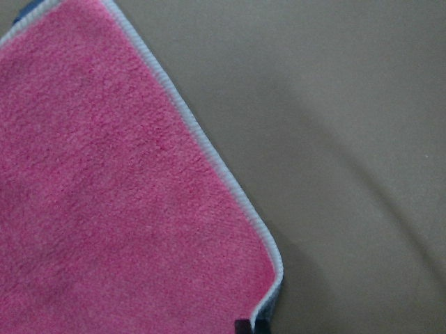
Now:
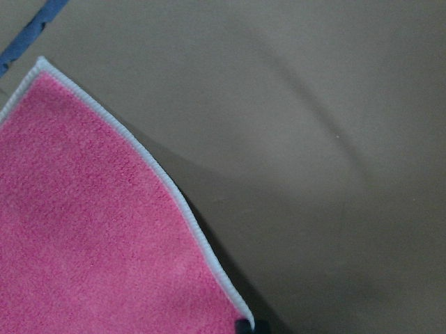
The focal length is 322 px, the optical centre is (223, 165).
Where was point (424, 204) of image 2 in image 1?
out of view
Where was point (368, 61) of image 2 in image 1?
out of view
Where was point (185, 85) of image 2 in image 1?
[241, 71]
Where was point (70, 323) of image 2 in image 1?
out of view
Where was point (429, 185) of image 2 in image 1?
out of view
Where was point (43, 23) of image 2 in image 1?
out of view
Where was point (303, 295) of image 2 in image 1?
out of view
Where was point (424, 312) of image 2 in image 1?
out of view
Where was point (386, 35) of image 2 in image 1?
out of view
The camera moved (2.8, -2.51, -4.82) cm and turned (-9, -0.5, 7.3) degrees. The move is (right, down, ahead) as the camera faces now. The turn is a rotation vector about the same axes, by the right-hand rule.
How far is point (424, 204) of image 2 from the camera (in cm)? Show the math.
In image 1: out of view, so can't triangulate
Depth ≈ 21.6 cm
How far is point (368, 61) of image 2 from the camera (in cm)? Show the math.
In image 1: out of view, so can't triangulate
Depth ≈ 20.1 cm
